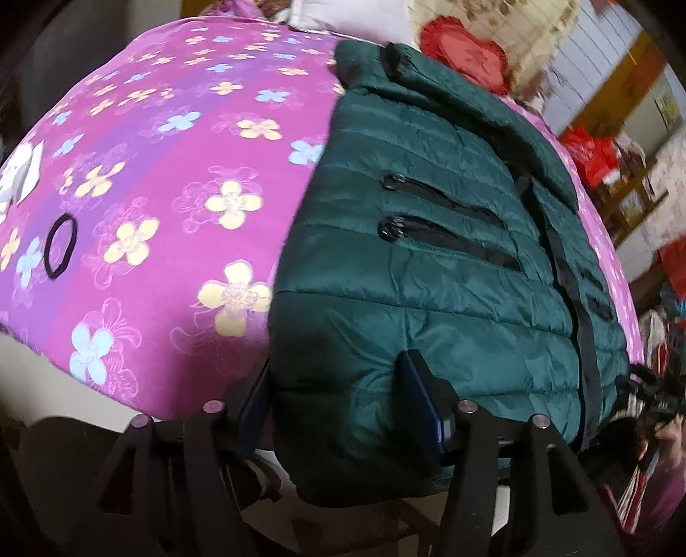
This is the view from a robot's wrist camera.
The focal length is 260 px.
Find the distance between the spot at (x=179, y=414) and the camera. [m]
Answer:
0.101 m.
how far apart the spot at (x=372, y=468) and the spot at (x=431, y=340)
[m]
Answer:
0.062 m.
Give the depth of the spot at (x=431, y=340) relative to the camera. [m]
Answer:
0.114 m.
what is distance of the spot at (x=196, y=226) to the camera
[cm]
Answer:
14.5 cm.
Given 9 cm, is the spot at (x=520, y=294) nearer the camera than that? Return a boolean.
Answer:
False
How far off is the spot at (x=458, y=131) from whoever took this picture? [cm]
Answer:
25.0 cm.
